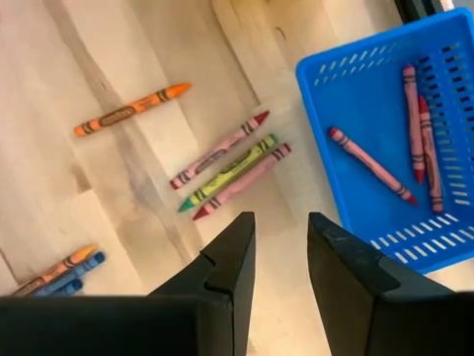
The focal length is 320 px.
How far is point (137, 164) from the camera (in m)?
0.246
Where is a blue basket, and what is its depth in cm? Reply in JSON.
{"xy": [350, 77], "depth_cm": 24.4}
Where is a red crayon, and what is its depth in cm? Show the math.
Pixel: (336, 133)
Opposite edges: (330, 129), (417, 204)
Apparent span = √((417 - 330)² + (204 - 129)²) = 115 px
True span ≈ 9.1 cm
Distance = focal length · true span / apparent span = 320 · 9.1 / 115 = 25.3 cm
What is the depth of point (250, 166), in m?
0.247
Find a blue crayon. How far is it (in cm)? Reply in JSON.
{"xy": [95, 260], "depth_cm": 24.5}
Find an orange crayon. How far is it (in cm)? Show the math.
Pixel: (161, 97)
Opposite edges: (74, 134), (189, 84)
Apparent span = √((189 - 74)² + (134 - 84)²) = 125 px
True span ≈ 9.4 cm
Distance = focal length · true span / apparent span = 320 · 9.4 / 125 = 24.1 cm
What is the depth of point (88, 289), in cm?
25.2
